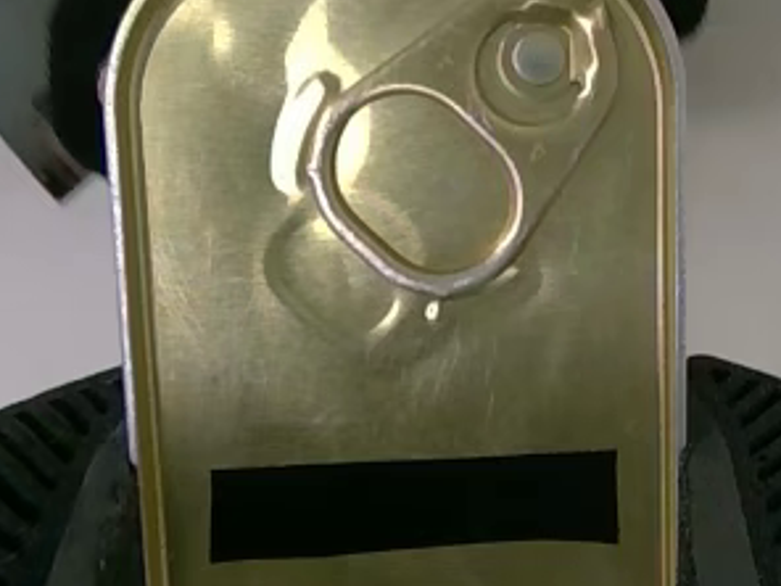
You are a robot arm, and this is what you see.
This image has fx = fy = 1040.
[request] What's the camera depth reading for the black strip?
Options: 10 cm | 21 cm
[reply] 10 cm
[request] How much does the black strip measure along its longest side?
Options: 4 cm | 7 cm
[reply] 4 cm
